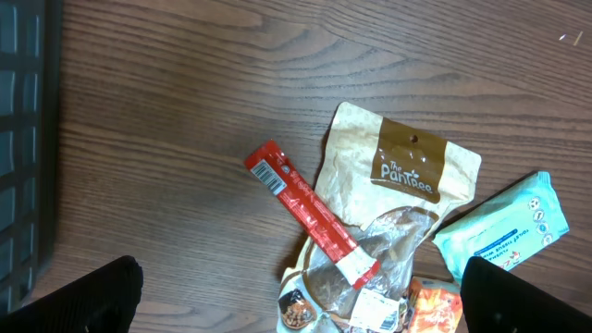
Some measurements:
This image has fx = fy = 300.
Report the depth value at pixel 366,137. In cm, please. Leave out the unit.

26.7

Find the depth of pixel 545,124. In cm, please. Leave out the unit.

29.6

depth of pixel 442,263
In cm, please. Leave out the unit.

32.0

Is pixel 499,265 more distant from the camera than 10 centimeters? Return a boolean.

true

